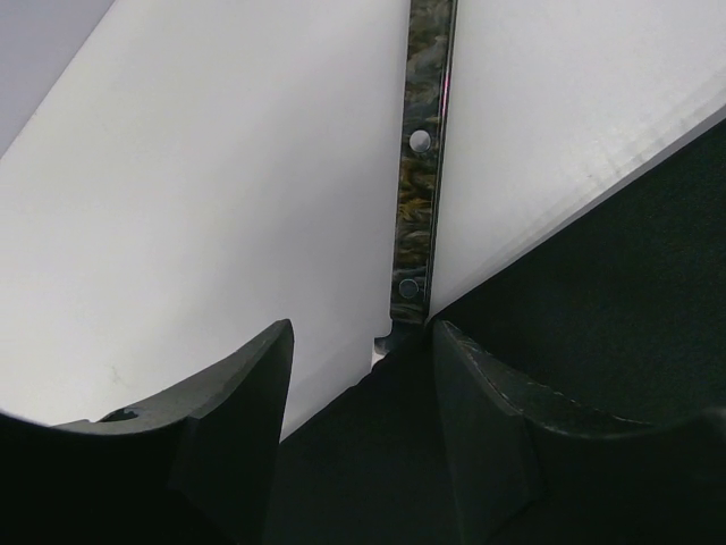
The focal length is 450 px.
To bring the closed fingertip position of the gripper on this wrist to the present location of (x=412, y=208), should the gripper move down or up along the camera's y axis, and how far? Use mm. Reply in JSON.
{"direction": "up", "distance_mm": 39}

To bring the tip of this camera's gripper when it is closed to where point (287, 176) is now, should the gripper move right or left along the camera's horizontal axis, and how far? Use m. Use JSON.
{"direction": "left", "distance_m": 0.026}

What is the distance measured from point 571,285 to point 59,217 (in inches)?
8.19

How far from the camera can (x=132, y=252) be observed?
0.186 m

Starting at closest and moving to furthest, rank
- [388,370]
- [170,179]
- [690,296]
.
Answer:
[690,296] → [388,370] → [170,179]

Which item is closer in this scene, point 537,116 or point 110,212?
point 537,116

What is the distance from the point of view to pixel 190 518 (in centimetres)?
6.7

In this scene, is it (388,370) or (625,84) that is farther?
(388,370)

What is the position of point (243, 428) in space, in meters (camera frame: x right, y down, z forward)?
(-0.025, 0.030, 0.091)

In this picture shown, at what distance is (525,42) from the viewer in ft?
0.398

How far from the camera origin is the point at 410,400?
5.87 inches

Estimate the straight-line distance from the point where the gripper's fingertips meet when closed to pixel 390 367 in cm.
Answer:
1.6

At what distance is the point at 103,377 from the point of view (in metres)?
0.206

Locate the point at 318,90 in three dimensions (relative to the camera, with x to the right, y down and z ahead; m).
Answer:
(-0.016, -0.062, 0.145)

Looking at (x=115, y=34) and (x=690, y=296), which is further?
(x=115, y=34)

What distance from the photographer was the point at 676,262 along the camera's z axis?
116 millimetres

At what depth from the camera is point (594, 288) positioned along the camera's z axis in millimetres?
124

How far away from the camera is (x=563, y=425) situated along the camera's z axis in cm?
6.5

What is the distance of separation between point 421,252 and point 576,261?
0.045m

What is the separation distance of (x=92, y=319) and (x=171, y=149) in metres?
0.090

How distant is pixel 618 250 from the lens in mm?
121

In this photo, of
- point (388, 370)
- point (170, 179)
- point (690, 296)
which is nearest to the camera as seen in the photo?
point (690, 296)

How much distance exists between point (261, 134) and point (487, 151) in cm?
7.7

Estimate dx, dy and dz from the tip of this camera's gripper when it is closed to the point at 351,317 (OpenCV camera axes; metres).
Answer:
(-0.004, -0.004, 0.009)

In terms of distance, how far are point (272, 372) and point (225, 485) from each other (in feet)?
0.130

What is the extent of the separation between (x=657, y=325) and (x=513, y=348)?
0.127ft

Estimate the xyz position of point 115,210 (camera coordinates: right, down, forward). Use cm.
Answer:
(-10.5, -2.9, 18.4)
